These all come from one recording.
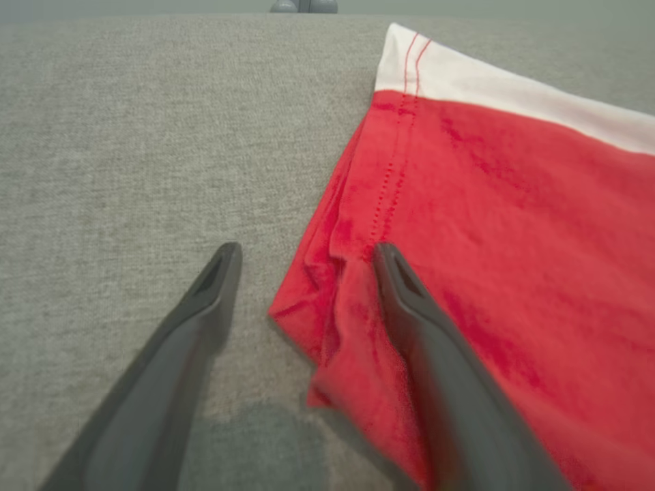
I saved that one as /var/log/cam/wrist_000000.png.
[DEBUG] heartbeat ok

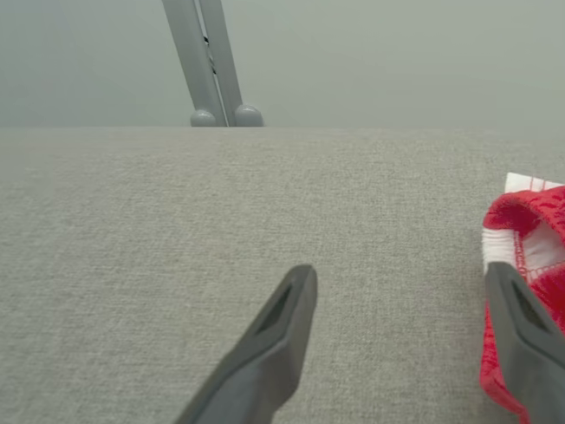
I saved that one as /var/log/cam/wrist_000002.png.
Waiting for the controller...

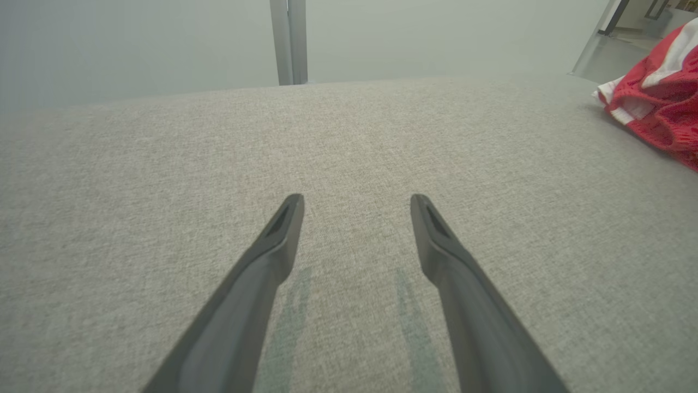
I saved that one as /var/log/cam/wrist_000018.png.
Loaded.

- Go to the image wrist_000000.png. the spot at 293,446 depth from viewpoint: 7.6 centimeters
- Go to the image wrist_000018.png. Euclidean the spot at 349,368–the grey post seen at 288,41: 62.3 centimeters
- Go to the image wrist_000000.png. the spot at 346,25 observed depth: 18.3 centimeters
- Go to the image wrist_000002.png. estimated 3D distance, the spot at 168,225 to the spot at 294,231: 7.0 centimeters
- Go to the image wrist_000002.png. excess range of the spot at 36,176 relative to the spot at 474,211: 8.6 centimeters
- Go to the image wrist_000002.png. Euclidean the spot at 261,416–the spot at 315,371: 9.9 centimeters
